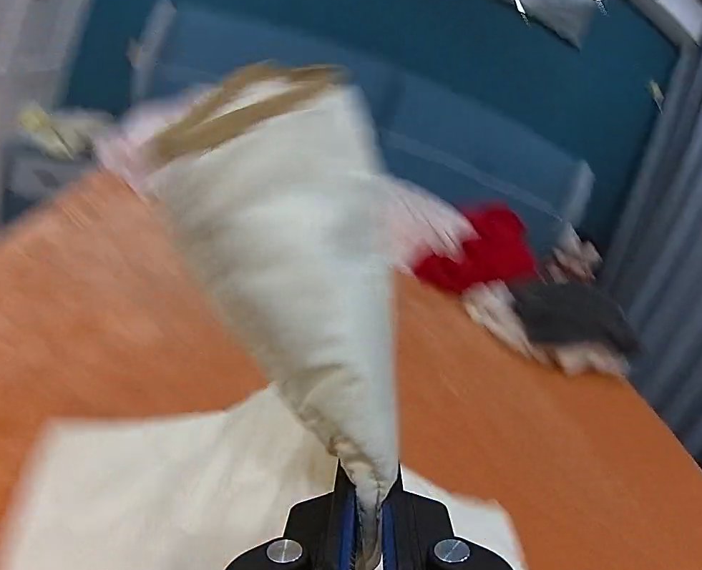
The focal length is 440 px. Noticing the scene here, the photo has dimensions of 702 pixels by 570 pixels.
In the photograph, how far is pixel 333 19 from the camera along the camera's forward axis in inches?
58.41

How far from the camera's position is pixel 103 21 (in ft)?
4.594

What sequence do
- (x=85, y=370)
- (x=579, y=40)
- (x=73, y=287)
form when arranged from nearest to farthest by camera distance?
(x=85, y=370) < (x=73, y=287) < (x=579, y=40)

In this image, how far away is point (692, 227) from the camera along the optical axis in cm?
150.0

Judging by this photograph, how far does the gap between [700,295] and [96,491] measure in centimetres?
195.3

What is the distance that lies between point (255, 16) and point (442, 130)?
85.2 cm

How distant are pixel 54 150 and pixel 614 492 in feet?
6.270

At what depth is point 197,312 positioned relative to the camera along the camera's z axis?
0.706m

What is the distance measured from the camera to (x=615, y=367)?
1168 millimetres

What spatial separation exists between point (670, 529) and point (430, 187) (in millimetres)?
1422

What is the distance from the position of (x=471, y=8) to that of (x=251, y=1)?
866 mm

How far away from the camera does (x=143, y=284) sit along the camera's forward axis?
28.65 inches

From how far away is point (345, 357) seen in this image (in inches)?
4.19

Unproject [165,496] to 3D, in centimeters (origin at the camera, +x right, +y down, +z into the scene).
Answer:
(-17.7, 19.0, 35.4)

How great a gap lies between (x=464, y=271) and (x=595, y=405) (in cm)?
53.5

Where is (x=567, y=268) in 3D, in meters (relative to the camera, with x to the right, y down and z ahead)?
(1.016, -0.106, 1.934)

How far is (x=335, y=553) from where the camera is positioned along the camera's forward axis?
0.076 meters

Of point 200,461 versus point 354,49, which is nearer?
point 200,461

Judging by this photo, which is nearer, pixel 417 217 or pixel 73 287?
pixel 73 287

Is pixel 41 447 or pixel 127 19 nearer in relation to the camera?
pixel 41 447

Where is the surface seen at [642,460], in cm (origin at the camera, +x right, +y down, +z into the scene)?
(65.9, 37.2, 78.6)

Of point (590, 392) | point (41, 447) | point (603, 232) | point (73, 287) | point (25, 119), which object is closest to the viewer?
point (41, 447)

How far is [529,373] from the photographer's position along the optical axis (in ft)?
3.217
